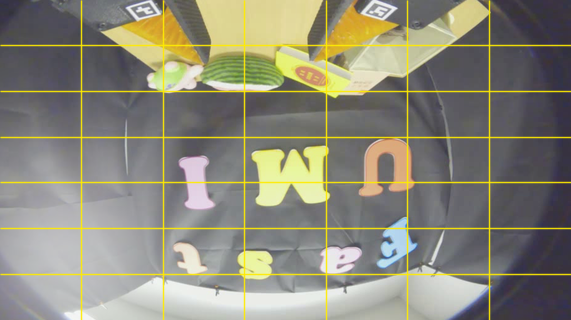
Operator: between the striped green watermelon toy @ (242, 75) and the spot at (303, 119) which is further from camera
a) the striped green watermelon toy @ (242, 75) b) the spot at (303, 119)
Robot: b
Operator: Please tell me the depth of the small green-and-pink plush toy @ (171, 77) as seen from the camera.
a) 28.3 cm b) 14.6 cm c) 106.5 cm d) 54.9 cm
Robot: d
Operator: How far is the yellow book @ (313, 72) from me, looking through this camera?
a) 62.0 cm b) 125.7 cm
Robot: a
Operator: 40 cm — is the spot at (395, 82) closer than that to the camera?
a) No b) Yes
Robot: a
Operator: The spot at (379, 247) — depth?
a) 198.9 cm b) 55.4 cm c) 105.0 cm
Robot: c
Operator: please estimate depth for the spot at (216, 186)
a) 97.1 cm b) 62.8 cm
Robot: a
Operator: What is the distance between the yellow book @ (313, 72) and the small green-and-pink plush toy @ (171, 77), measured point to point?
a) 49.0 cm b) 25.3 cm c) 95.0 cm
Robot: a
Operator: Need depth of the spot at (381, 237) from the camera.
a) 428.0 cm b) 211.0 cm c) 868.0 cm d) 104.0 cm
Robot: d
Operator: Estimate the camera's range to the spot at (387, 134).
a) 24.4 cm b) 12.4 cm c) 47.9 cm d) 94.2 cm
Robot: d
